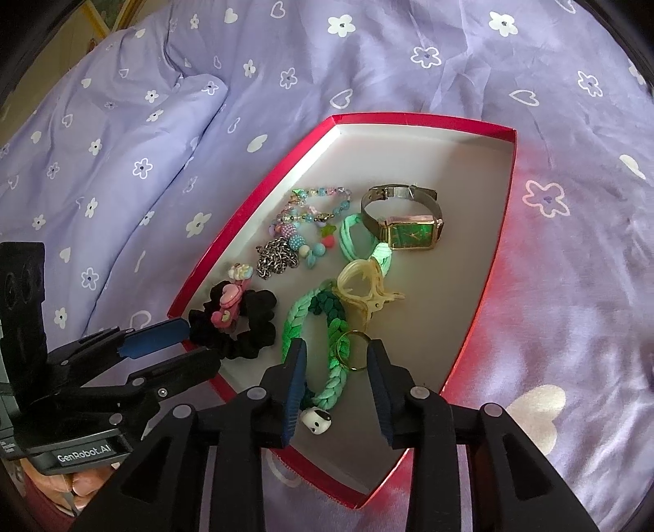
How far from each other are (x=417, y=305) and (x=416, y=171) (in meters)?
0.13

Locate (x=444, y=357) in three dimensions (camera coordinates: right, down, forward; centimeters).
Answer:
(5.8, 4.0, 11.8)

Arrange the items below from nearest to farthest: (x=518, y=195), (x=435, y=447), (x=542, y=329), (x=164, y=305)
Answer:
(x=435, y=447)
(x=542, y=329)
(x=518, y=195)
(x=164, y=305)

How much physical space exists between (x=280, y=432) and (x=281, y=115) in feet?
1.38

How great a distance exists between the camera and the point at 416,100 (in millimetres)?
233

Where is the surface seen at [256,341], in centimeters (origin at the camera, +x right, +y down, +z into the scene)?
(-5.1, 4.1, 16.0)

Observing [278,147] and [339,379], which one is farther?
[278,147]

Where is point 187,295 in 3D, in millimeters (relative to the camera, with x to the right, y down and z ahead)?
(-133, 14, 203)

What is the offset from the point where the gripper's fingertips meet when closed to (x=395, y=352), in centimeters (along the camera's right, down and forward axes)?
(3.4, 0.3, 0.2)

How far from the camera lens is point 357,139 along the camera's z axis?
0.25m

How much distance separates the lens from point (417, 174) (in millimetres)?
195

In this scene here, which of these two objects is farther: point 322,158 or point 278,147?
point 278,147

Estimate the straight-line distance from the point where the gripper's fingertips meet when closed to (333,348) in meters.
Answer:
0.007

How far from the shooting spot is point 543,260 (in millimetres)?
117

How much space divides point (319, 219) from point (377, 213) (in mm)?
49

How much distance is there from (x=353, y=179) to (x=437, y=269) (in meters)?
0.12

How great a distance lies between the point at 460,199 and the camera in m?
0.17

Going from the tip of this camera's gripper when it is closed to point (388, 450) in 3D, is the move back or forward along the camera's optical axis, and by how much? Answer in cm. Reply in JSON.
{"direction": "back", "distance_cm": 2.6}

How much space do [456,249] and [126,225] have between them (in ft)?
1.82

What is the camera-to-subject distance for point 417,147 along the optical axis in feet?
0.70

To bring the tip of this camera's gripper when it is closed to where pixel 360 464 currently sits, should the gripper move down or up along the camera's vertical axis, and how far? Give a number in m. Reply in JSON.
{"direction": "down", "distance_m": 0.059}

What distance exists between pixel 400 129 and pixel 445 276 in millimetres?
178

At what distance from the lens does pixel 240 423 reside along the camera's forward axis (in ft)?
0.20

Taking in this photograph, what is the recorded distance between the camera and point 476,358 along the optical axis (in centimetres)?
11.0

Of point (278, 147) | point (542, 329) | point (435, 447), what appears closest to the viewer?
point (435, 447)

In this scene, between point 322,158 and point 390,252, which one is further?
point 322,158

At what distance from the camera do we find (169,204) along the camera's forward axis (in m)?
0.38
